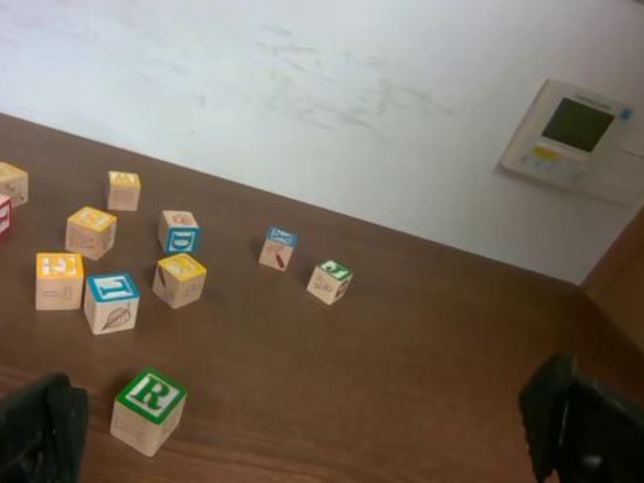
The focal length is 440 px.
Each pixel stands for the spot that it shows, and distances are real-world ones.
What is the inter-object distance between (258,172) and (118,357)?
0.37 meters

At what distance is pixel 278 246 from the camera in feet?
1.50

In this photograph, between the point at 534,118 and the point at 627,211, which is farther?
the point at 627,211

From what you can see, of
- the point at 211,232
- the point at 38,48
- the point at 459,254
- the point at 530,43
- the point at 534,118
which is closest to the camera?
the point at 211,232

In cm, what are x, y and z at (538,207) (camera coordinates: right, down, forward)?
(33.0, -5.3, 69.1)

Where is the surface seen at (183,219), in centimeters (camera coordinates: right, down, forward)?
(-13.6, -2.2, 41.7)

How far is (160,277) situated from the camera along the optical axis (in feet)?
1.15

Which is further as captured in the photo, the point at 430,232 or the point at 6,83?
the point at 430,232

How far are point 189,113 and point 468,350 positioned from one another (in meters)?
0.45

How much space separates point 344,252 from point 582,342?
327mm

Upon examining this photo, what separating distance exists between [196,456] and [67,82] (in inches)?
19.73

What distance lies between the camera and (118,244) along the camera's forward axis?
39.6 cm

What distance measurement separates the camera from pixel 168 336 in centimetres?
32.6

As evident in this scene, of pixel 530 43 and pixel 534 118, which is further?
pixel 534 118

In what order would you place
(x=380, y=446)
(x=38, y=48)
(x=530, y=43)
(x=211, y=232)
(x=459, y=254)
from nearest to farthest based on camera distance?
(x=380, y=446)
(x=211, y=232)
(x=38, y=48)
(x=530, y=43)
(x=459, y=254)

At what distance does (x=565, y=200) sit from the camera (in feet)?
2.27

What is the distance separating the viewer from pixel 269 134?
589 millimetres

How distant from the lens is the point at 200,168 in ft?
1.97

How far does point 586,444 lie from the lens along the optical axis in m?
0.08

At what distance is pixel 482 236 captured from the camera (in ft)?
2.31

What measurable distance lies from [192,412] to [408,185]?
1.534 feet

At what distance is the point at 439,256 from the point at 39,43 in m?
0.60

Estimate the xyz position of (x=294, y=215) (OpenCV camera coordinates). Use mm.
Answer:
(-38, -35, 589)
